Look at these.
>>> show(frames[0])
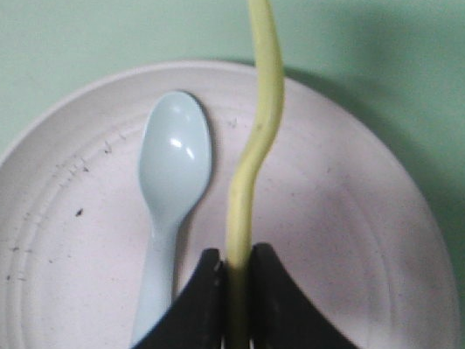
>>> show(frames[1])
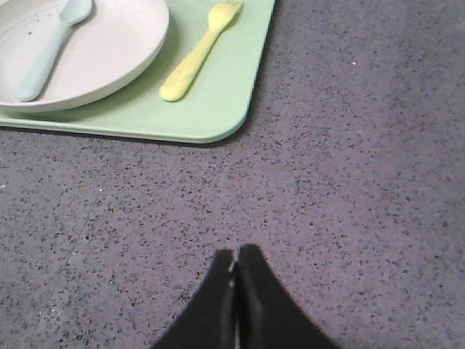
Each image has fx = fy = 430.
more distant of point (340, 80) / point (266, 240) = point (340, 80)
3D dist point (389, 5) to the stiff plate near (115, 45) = 27.2 cm
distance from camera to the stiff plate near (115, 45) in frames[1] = 41.7 cm
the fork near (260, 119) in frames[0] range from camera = 15.9 cm
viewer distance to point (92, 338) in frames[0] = 18.9 cm
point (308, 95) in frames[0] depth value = 15.9 cm
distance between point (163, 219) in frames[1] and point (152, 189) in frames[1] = 2.8 cm
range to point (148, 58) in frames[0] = 19.4 cm
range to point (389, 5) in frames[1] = 42.4 cm
